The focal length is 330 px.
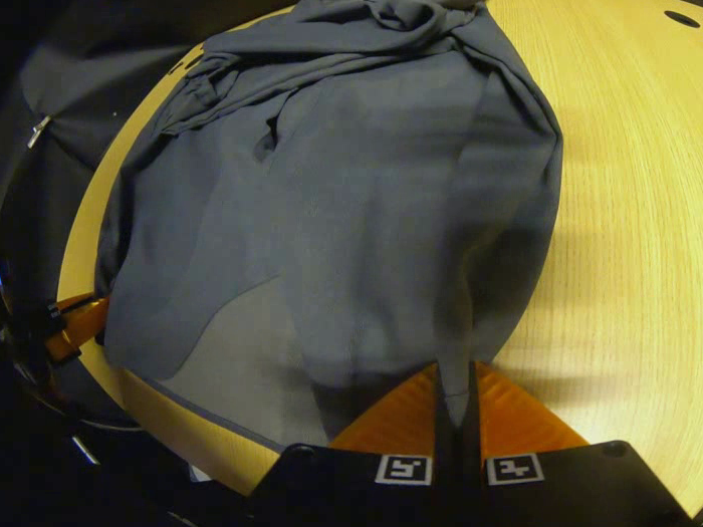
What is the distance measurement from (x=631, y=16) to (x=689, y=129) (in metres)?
0.233

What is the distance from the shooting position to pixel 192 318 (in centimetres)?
21.9

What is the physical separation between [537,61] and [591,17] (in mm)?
146

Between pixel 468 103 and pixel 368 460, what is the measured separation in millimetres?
220

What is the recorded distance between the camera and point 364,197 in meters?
0.182

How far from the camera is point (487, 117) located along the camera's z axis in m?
0.167

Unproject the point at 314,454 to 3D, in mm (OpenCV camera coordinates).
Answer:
(-16, 62, 79)

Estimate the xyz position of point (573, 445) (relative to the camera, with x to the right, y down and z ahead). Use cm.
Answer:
(6.1, 6.8, 6.7)

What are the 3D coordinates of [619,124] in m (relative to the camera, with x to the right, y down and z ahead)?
(0.168, -0.103, 0.136)

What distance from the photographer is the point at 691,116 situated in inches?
4.24

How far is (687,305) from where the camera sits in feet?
0.310

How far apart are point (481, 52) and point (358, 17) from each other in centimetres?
18.3

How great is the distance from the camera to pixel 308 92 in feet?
0.785

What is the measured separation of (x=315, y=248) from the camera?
0.185 m

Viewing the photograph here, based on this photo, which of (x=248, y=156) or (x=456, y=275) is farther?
(x=248, y=156)

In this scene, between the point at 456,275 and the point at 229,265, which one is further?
the point at 229,265

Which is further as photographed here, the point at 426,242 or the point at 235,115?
the point at 235,115

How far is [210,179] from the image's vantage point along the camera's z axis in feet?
0.819

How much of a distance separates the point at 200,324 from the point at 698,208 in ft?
1.106

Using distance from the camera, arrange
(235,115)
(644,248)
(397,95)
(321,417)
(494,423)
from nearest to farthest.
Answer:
(494,423), (644,248), (321,417), (397,95), (235,115)

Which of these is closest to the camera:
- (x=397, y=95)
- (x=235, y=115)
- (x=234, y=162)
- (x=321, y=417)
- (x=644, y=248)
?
(x=644, y=248)

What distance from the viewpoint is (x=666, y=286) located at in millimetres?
104

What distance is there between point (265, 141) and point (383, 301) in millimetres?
169
